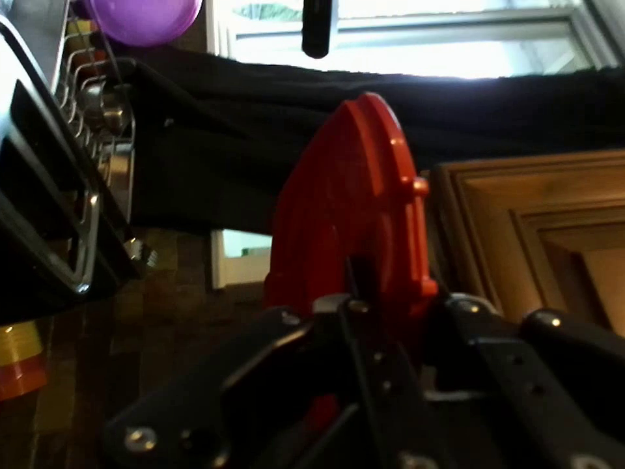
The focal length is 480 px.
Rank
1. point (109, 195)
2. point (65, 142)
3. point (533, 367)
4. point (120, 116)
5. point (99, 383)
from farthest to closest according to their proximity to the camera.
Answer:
point (120, 116)
point (99, 383)
point (109, 195)
point (65, 142)
point (533, 367)

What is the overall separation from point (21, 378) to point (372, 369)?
1.824ft

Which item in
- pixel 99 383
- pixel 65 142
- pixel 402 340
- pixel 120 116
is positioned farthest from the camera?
pixel 120 116

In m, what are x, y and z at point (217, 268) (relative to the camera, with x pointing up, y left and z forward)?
(-0.056, 0.159, 0.794)

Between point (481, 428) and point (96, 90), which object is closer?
point (481, 428)

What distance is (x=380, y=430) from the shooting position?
7.6cm

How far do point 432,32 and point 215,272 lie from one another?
919 mm

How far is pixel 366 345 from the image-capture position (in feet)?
0.34

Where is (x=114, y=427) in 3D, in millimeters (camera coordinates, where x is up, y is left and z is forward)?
(-35, 35, 84)

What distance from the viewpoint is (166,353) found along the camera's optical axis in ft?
2.43

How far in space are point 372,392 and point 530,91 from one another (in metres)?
1.12

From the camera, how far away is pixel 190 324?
0.77 m

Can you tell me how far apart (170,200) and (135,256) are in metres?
0.18

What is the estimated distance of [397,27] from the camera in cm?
126.7

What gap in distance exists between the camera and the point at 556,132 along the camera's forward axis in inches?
41.13

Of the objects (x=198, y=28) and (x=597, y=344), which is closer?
(x=597, y=344)

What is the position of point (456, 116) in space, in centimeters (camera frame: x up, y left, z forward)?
(24.7, -30.2, 101.4)

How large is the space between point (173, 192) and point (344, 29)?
2.327 ft

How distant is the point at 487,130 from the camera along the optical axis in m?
1.02

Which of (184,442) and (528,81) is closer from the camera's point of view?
(184,442)

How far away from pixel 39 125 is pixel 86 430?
513 mm

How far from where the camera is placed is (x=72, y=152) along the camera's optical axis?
1.298 feet

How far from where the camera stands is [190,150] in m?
0.84
